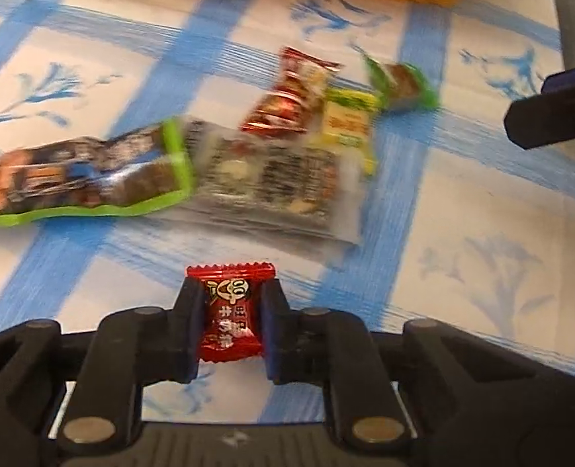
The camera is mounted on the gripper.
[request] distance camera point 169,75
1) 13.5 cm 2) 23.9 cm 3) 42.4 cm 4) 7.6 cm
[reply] 2
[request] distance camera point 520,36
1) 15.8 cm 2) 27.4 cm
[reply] 2
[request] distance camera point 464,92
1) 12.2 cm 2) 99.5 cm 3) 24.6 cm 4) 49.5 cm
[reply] 3
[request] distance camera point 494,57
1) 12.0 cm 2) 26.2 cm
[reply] 2
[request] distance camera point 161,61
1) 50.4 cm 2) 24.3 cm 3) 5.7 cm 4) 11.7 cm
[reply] 2
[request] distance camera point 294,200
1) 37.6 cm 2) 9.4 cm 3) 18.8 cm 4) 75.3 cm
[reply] 3
